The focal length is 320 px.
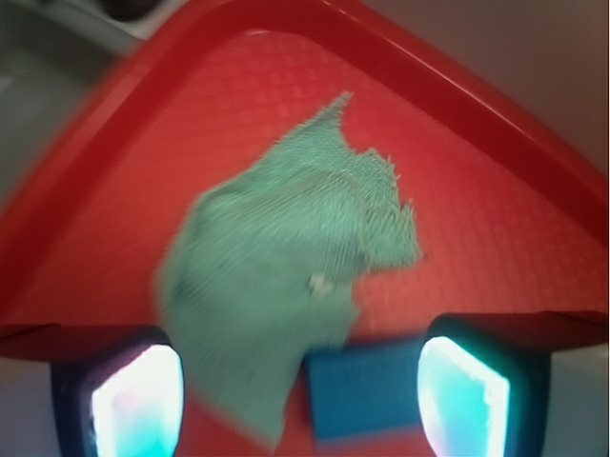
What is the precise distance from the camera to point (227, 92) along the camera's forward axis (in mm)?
136

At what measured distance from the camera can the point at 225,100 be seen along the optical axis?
136mm

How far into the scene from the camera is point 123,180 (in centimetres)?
12.7

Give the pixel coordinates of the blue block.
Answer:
(367,394)

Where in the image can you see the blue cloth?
[287,258]
